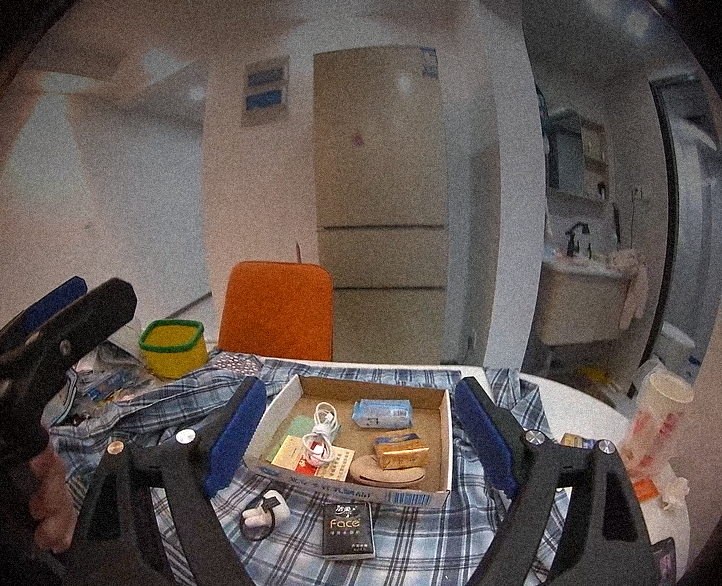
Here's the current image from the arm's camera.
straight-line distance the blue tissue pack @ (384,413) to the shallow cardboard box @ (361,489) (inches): 5.2
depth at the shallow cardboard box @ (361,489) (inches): 9.4
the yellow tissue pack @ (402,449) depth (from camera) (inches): 10.4
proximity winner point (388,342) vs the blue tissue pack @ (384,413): blue tissue pack @ (384,413)
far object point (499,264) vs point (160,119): point (160,119)
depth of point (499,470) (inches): 2.4
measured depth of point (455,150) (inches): 53.1
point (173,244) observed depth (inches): 102.5
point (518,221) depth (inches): 40.5
